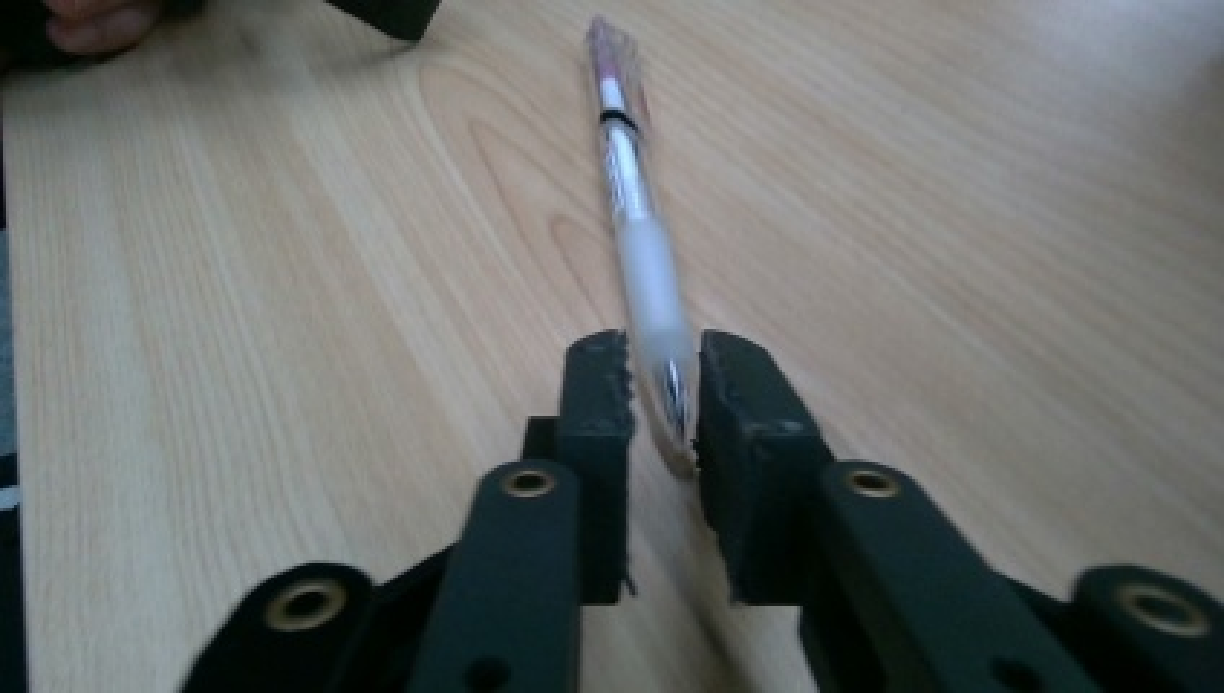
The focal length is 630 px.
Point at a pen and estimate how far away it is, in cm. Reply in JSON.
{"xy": [665, 353], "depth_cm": 11.0}
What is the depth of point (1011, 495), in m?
0.110
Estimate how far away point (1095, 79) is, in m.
0.175
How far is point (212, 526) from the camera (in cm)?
11.8
